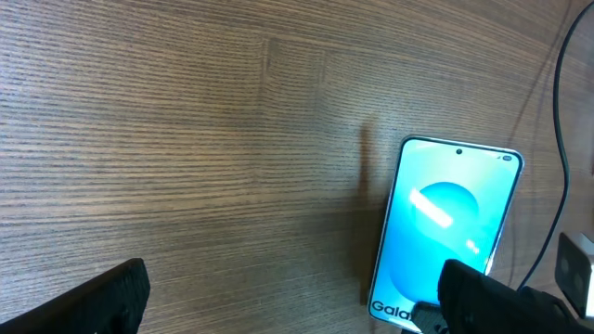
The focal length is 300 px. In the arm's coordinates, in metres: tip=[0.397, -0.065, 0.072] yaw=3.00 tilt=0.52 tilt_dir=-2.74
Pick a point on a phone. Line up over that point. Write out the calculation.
Phone: at (445, 231)
Spot straight below the gripper: (229, 200)
Gap right in the picture ≈ 0.133 m
Gap up in the picture ≈ -0.027 m
Picture right, in the arm's axes = (cos(yaw), sin(yaw)) = (cos(3.00), sin(3.00)) = (-0.990, 0.141)
Picture up, in the arm's axes = (-sin(yaw), cos(yaw)) = (-0.141, -0.990)
Move = gap right × picture right + gap up × picture up = 0.133 × (-0.990, 0.141) + (-0.027) × (-0.141, -0.990) = (-0.128, 0.045) m
New position = tip + move = (0.397, -0.065) + (-0.128, 0.045) = (0.269, -0.020) m
Length of the move = √((-0.128)² + 0.045²) = 0.136 m
Lined up already (within 0.02 m)? 0.136 ≥ 0.02, so no
